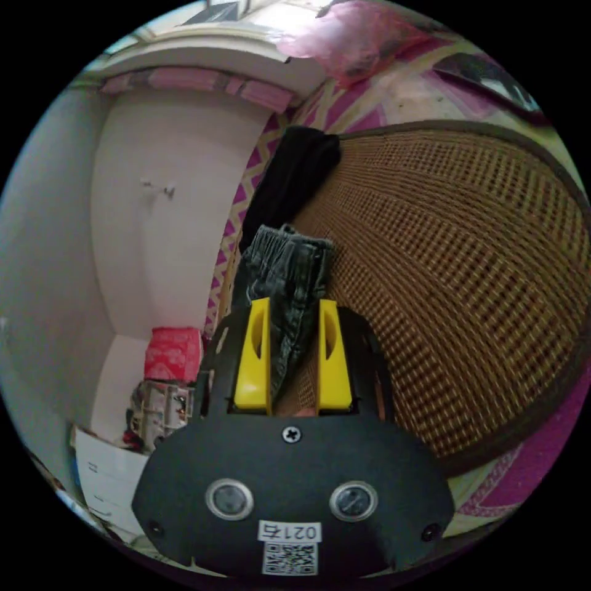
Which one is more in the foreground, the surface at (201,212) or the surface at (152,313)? the surface at (201,212)
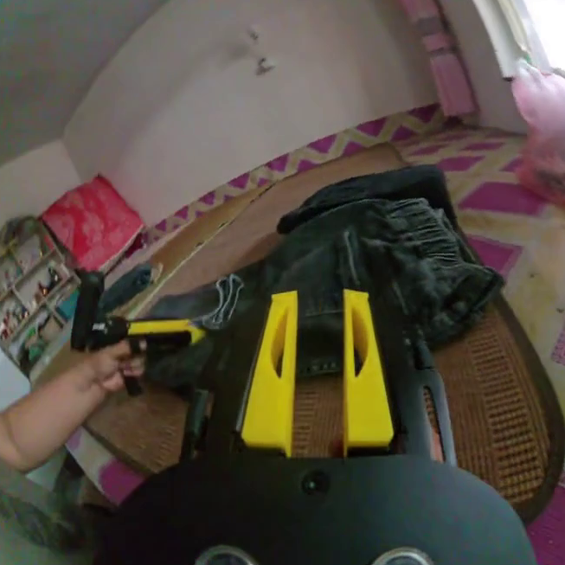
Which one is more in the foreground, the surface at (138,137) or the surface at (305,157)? the surface at (305,157)
